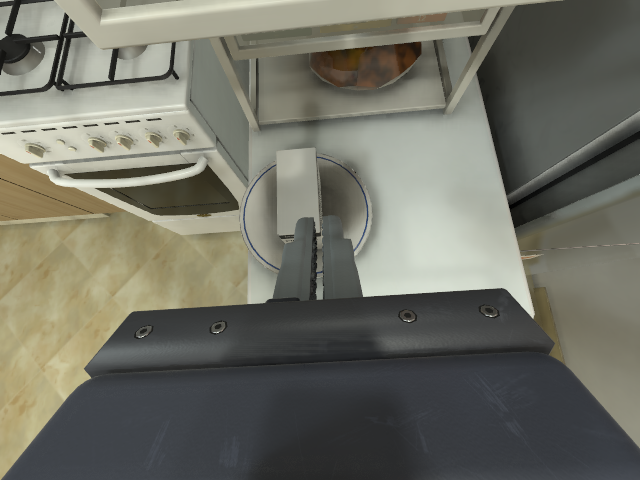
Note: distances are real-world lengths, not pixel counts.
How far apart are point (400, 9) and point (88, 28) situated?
12.2 centimetres

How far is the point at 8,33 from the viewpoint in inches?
21.44

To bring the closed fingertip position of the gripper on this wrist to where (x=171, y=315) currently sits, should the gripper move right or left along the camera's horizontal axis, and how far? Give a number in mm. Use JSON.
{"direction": "left", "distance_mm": 43}

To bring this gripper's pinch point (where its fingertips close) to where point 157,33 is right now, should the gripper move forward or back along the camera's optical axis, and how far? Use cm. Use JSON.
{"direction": "back", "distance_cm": 5.7}

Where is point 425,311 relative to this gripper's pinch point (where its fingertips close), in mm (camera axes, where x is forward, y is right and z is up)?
(-94, 28, -25)

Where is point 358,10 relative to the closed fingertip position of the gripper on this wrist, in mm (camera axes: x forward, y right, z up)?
(-61, 15, 83)

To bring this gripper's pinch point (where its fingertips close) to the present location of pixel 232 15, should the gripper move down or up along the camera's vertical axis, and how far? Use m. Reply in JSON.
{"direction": "up", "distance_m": 0.081}

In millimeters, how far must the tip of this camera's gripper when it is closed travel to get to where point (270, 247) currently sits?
199

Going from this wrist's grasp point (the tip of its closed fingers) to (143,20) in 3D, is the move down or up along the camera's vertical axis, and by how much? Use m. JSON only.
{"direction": "up", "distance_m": 0.079}

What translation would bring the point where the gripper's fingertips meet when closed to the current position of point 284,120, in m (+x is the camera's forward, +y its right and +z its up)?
(0.232, -0.053, 0.172)

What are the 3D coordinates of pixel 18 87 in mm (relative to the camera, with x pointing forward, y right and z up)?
(551, -625, 316)

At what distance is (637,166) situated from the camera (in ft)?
0.842

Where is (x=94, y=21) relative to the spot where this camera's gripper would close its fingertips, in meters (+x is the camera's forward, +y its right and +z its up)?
(-0.062, -0.086, 0.078)

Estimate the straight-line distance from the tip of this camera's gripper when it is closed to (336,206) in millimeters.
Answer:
210

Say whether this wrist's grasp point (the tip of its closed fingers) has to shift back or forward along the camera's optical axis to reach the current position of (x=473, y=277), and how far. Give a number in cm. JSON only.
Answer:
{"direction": "forward", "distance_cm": 17.5}

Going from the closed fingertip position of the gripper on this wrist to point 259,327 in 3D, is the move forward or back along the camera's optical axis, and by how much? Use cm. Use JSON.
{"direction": "back", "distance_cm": 9.3}

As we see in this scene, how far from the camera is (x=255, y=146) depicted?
1.326ft

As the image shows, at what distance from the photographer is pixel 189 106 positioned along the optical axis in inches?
20.93
